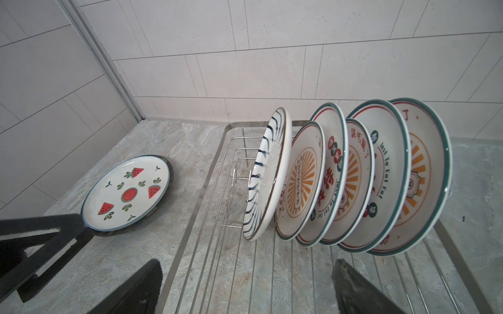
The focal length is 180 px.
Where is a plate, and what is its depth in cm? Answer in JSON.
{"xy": [430, 144], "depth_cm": 18.5}
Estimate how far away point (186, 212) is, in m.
0.399
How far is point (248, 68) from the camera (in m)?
0.481
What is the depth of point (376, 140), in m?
0.242
